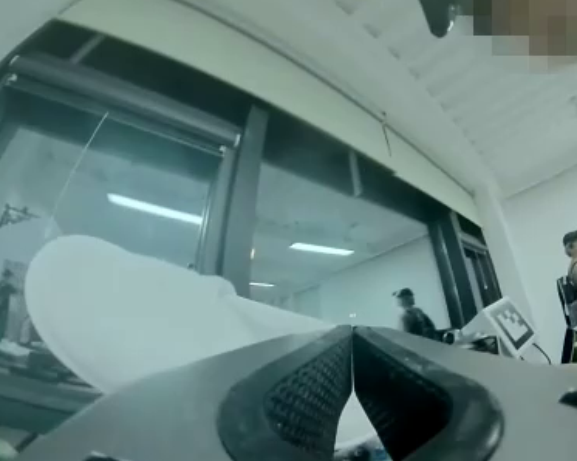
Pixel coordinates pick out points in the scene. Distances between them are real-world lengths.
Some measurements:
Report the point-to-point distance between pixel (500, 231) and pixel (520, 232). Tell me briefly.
As the crow flies, pixel (500, 231) to pixel (520, 232) is 3 ft.

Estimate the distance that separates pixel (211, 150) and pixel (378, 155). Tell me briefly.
The distance of pixel (211, 150) from pixel (378, 155) is about 3 ft.

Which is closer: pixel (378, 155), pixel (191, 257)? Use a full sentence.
Between pixel (378, 155) and pixel (191, 257), the one that comes first in depth is pixel (191, 257).

